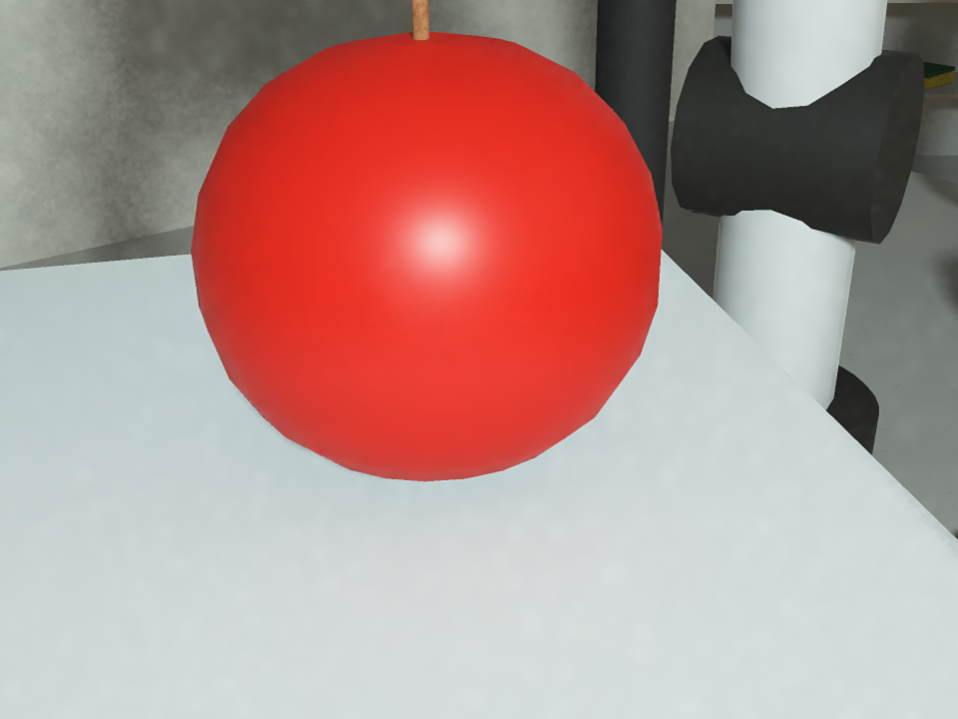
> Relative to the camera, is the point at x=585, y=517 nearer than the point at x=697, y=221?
yes
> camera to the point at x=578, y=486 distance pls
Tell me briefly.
Maybe 17.5 centimeters.
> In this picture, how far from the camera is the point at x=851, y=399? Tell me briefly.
Depth: 63.0 centimeters.
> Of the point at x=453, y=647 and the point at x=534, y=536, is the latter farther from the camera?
yes
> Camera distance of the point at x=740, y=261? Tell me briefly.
Roughly 58.3 centimeters from the viewpoint.
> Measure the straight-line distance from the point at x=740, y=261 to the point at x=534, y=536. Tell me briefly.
About 44.8 centimeters apart.
